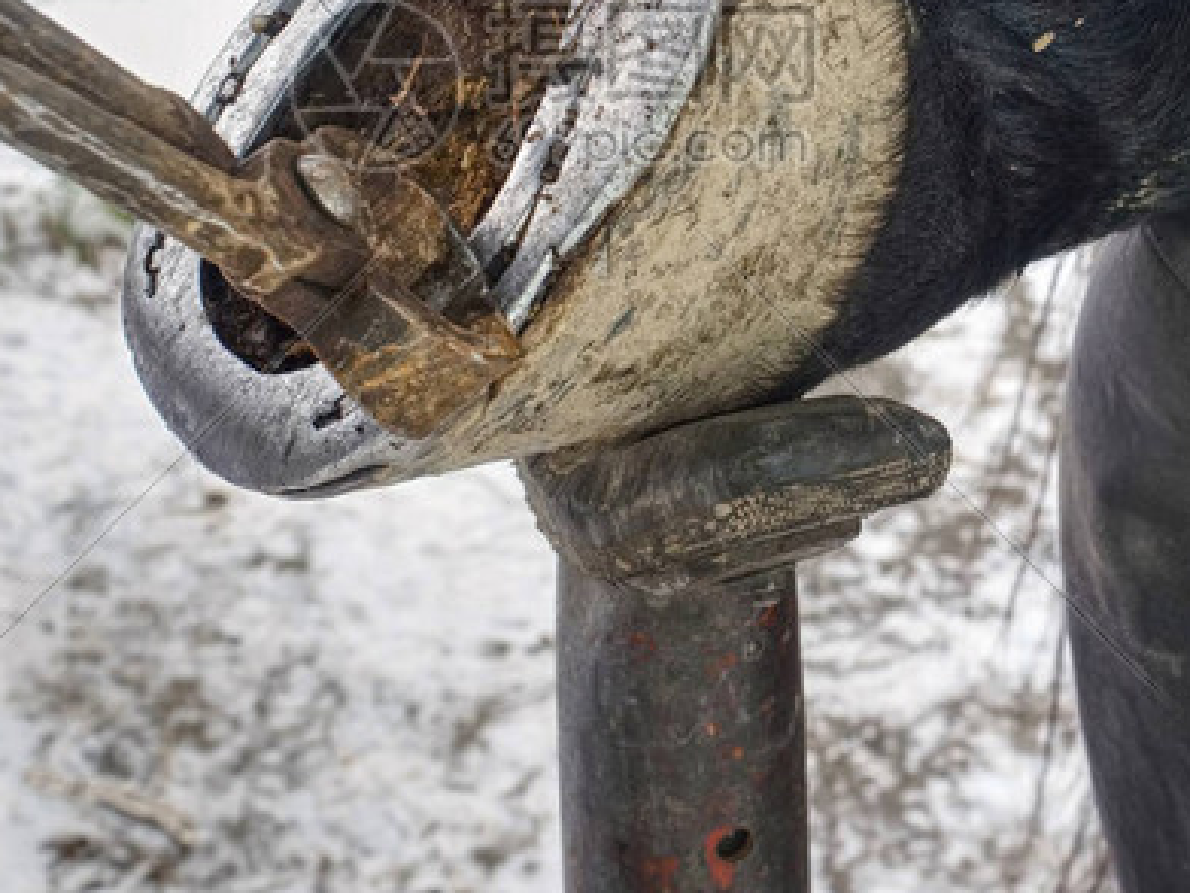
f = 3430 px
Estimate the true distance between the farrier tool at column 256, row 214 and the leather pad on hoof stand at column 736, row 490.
Estimated: 4.7 inches.
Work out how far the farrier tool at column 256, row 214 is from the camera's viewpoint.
It's about 24.2 inches away.
